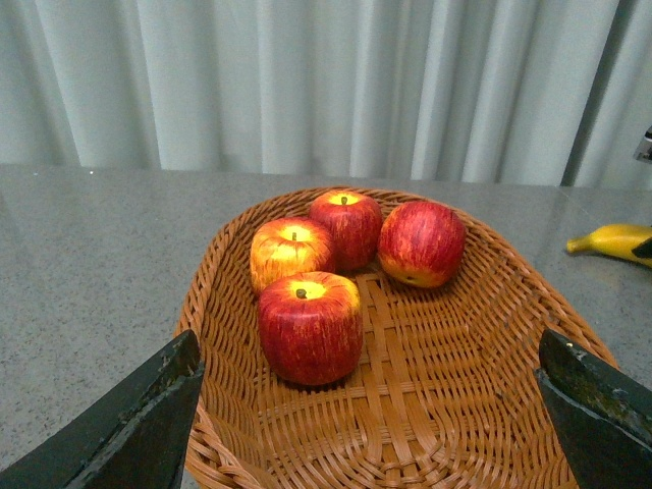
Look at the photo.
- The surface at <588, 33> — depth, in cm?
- 54.7 centimetres.
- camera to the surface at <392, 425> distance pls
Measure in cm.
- 23.9 centimetres.
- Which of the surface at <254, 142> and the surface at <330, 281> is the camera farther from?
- The surface at <254, 142>.
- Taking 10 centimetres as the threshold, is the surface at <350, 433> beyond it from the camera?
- Yes.
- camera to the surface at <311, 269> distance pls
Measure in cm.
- 29.3 centimetres.
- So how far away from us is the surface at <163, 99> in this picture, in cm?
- 60.3 centimetres.
